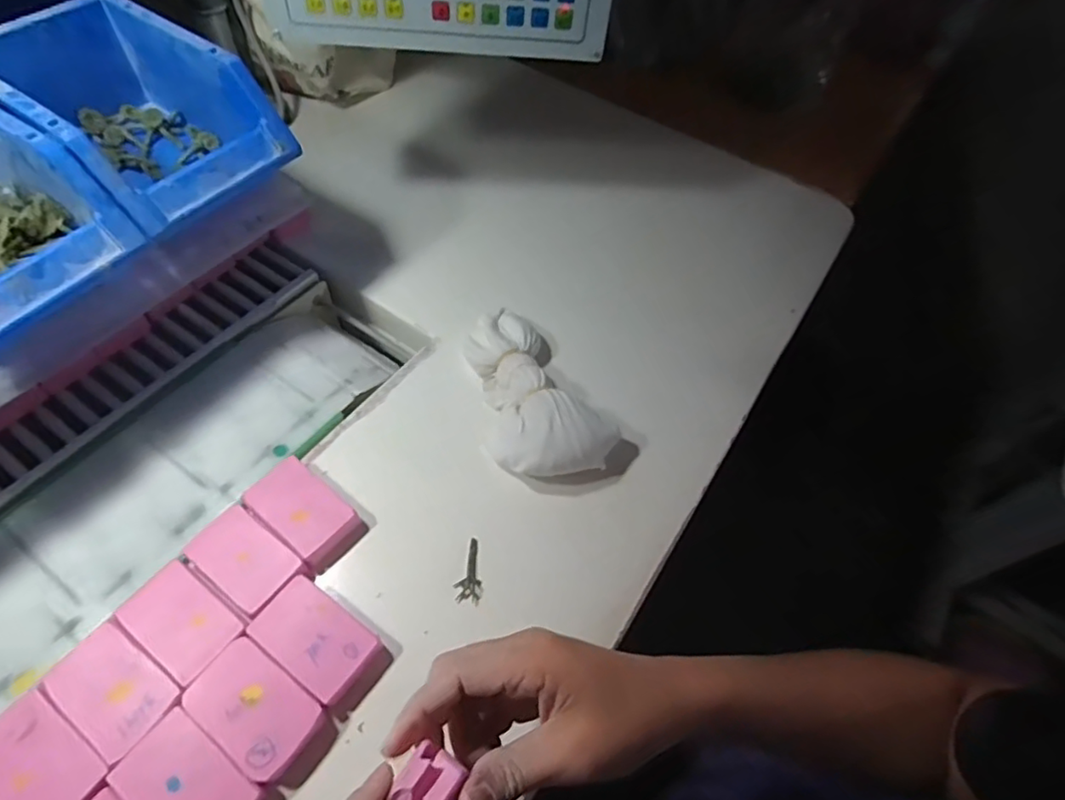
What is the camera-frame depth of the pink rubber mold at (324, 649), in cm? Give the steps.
Edges: (270, 601), (357, 681)
Real size across the view ≈ 7.3 cm
Size in pixels = sqrt((357 - 270)^2 + (681 - 601)^2) = 118 px
Focal length ≈ 570 px
Depth = focal length * real size / size in pixels = 570 * 7.3 / 118 = 35.3 cm
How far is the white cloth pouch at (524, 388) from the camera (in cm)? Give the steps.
Edges: (478, 320), (603, 469)
Real size across the view ≈ 15.2 cm
Size in pixels = sqrt((603 - 478)^2 + (469 - 320)^2) = 194 px
Depth = focal length * real size / size in pixels = 570 * 15.2 / 194 = 44.7 cm
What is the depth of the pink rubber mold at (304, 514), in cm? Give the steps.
Edges: (268, 473), (346, 552)
Real size across the view ≈ 7.6 cm
Size in pixels = sqrt((346 - 268)^2 + (552 - 473)^2) = 111 px
Depth = focal length * real size / size in pixels = 570 * 7.6 / 111 = 39.0 cm
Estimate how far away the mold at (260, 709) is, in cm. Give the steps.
Edges: (205, 669), (298, 756)
Real size across the view ≈ 7.3 cm
Size in pixels = sqrt((298 - 205)^2 + (756 - 669)^2) = 127 px
Depth = focal length * real size / size in pixels = 570 * 7.3 / 127 = 32.8 cm
